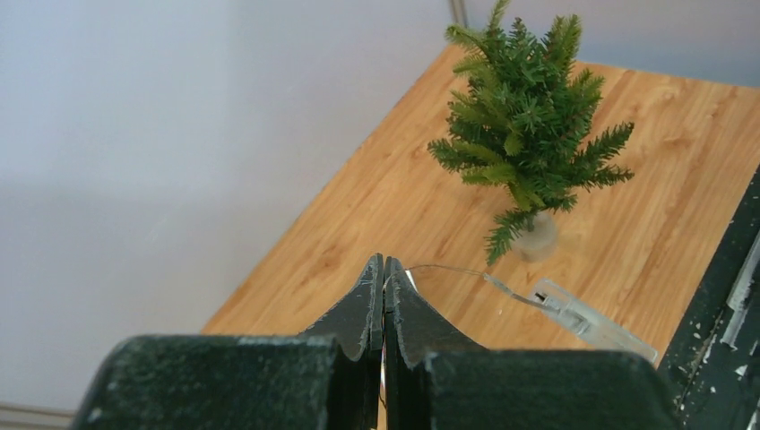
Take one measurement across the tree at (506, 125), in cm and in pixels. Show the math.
True span: about 18.3 cm
Edge pixels: (439, 161), (600, 76)
Span in the image = sqrt((600 - 439)^2 + (161 - 76)^2) = 182 px
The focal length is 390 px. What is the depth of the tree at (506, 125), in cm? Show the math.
Distance from the camera = focal length * true span / span in the image = 390 * 18.3 / 182 = 39.2 cm
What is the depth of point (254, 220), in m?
0.81
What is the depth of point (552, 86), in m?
0.37
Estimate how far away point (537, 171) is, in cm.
39.9
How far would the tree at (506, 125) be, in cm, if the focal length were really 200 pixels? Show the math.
Distance from the camera = focal length * true span / span in the image = 200 * 18.3 / 182 = 20.1 cm
